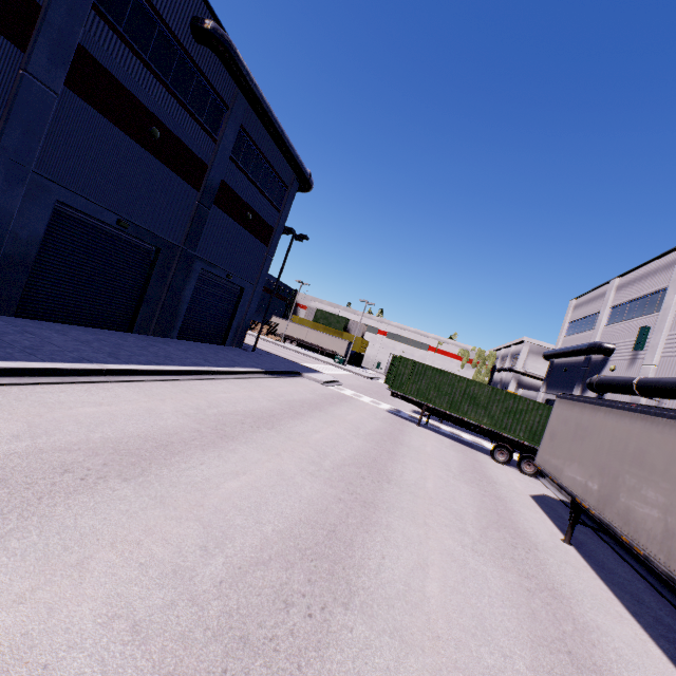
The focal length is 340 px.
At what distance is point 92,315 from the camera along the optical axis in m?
14.9

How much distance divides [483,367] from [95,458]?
69.1m

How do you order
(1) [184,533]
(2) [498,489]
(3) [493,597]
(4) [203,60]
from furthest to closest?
(4) [203,60] → (2) [498,489] → (3) [493,597] → (1) [184,533]

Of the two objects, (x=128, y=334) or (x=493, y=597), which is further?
(x=128, y=334)

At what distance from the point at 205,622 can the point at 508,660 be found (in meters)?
3.83

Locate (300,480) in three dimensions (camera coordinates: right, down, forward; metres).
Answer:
(-0.82, 3.12, 7.43)

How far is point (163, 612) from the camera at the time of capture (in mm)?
3381

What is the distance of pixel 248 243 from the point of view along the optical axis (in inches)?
910

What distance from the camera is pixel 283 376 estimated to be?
2078cm

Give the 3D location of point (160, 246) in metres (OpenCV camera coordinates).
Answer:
(-8.72, -4.48, 16.56)

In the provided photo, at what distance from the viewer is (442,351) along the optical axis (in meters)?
68.7

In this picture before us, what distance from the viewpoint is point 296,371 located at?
23.7m

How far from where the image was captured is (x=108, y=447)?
6055 mm

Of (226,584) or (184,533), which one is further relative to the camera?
(184,533)

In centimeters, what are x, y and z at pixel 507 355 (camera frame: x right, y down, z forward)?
(3931, 404, 7838)

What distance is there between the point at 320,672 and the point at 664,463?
7206 millimetres

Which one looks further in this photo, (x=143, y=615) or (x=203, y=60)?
(x=203, y=60)

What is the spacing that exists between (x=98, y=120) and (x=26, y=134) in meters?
2.66

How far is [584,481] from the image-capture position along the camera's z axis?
891 centimetres

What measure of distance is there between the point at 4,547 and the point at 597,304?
36.5m

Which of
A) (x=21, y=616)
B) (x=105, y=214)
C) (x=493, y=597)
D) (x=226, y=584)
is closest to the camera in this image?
(x=21, y=616)

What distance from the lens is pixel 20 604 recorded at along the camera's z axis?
300 centimetres

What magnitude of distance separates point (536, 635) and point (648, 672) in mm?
1790
